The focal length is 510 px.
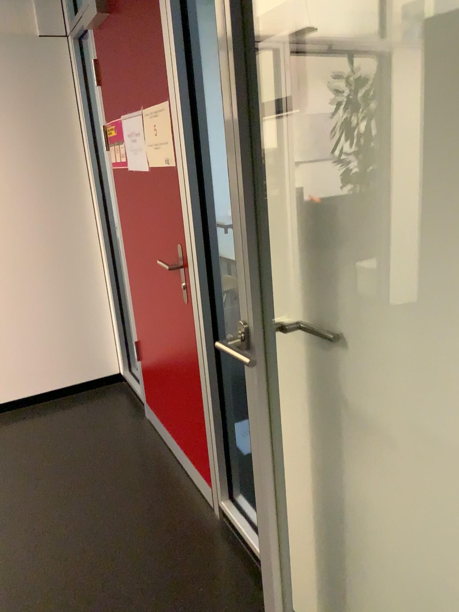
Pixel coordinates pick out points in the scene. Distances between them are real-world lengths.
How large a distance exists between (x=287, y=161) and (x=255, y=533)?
1144 millimetres

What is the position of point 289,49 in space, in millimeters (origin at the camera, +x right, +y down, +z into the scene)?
(123, -523, 1034)

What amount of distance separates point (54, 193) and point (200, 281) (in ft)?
5.45

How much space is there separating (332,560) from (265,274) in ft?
2.56

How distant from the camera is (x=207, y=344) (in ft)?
5.98

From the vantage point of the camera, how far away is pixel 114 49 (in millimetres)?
2124

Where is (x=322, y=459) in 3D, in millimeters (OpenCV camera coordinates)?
(229, 375, 1256)

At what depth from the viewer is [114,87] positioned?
219cm

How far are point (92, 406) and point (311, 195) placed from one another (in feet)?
8.19

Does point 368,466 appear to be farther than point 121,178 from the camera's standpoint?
No

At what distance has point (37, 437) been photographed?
286cm

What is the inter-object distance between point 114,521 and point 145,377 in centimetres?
71

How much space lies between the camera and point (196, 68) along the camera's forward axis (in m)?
1.64

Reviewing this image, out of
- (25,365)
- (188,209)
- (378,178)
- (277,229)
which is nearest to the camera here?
(378,178)

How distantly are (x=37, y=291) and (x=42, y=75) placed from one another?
1.23 metres

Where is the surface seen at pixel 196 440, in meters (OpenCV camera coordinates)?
(-0.14, 0.58, 2.20)

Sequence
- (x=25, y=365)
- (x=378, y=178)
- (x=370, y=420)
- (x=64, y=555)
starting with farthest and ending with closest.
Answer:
(x=25, y=365), (x=64, y=555), (x=370, y=420), (x=378, y=178)

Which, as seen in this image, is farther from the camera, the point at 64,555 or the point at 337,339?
the point at 64,555

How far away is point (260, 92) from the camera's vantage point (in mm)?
1100

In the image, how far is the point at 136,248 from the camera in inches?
94.9

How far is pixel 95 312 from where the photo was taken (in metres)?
3.29

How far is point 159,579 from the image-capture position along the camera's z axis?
1.82 m

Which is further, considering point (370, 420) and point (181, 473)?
point (181, 473)
